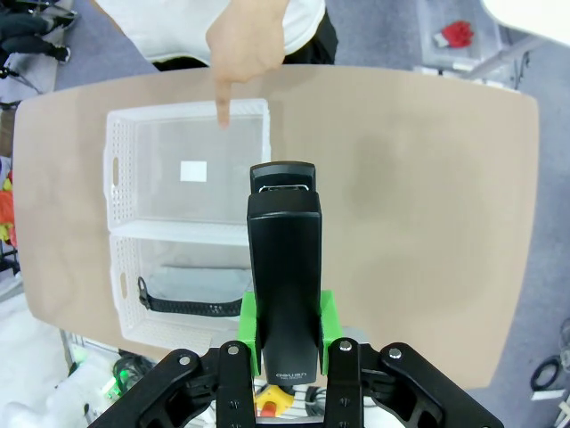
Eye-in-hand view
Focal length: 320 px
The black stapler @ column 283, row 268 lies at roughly 11.4 cm from the camera.
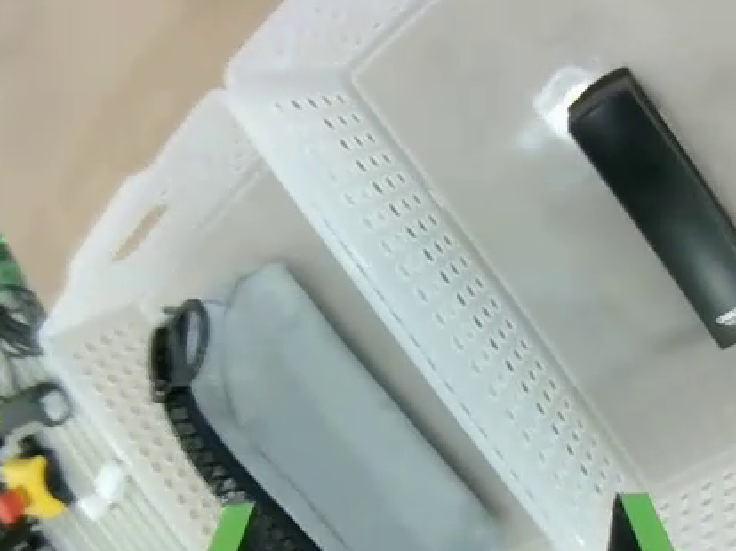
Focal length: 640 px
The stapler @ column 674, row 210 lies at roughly 21.3 cm from the camera.
